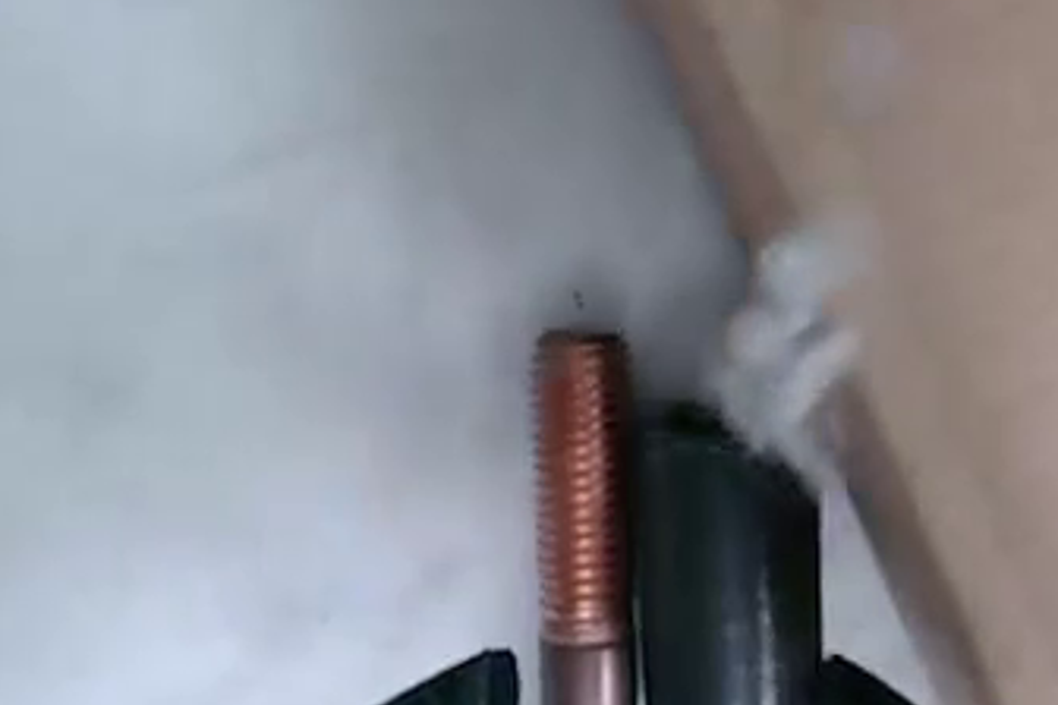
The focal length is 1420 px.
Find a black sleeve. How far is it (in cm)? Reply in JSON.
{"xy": [728, 596], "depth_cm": 12.6}
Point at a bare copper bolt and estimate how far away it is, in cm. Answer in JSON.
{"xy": [577, 665], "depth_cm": 13.5}
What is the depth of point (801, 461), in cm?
12.5
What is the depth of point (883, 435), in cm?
11.0
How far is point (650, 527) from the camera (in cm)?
13.0
